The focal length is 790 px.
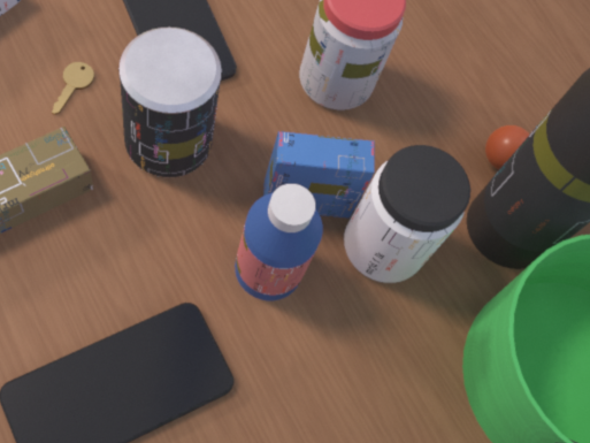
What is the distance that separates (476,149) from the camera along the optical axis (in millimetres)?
715

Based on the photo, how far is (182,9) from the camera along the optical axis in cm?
71.6

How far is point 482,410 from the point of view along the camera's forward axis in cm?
60.0

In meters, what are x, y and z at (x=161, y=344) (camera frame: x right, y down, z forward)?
(-0.100, 0.093, 0.589)

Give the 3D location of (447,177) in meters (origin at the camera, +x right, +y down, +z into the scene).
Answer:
(0.106, -0.030, 0.562)

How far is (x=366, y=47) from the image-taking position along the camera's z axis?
621 millimetres

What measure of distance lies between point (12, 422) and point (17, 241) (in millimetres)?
143

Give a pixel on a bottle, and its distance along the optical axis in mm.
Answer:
(278, 243), 540 mm

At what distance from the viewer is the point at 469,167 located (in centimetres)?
70.6

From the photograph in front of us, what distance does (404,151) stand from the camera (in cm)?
56.5

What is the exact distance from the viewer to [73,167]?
0.61 m

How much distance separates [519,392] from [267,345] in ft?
0.61

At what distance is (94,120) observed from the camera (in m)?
0.67

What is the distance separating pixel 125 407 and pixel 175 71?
246 mm
